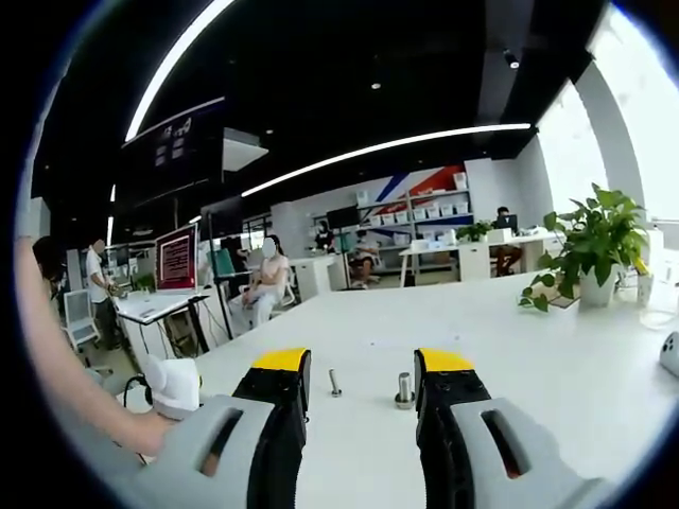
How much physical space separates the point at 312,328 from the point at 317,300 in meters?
0.380

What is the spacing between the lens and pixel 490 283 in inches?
33.89

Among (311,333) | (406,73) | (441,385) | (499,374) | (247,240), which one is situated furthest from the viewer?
(247,240)

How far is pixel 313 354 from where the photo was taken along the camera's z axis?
0.525 m

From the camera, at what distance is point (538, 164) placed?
10.372ft

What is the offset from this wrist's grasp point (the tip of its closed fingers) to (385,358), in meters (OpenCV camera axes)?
(0.057, 0.184, 0.332)

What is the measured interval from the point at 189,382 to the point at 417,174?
5.782 m

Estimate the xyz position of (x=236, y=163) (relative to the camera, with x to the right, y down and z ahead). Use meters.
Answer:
(-2.152, -1.597, 3.426)

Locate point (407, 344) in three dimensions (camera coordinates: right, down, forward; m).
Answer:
(0.130, 0.228, 0.512)

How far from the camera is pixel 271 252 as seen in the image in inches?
100.94

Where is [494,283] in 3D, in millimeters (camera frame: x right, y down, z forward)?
(619, 140, 851)

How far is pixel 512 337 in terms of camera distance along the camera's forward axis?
398 millimetres

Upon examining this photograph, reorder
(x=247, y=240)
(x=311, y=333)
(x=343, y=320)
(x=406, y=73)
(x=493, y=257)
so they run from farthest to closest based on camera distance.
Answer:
(x=247, y=240) > (x=493, y=257) > (x=406, y=73) > (x=343, y=320) > (x=311, y=333)

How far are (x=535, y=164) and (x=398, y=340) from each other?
501.8cm

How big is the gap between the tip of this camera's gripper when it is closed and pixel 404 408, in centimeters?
25.0

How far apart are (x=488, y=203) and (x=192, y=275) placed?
561.4 cm

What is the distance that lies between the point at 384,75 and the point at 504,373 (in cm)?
316.7

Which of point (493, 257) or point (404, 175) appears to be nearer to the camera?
point (493, 257)

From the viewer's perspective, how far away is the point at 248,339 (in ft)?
2.110

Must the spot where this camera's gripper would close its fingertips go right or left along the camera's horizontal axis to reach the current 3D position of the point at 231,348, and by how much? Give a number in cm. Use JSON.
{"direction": "left", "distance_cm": 39.4}

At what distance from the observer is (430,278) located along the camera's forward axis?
4253 mm

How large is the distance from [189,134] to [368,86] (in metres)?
2.726

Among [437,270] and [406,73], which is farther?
[437,270]

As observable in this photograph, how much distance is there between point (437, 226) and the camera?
5.161 metres

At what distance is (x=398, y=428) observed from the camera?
0.794ft

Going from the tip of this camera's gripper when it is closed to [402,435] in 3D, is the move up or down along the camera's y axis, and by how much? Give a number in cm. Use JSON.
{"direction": "down", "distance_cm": 19.7}

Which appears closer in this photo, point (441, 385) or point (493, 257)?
point (441, 385)
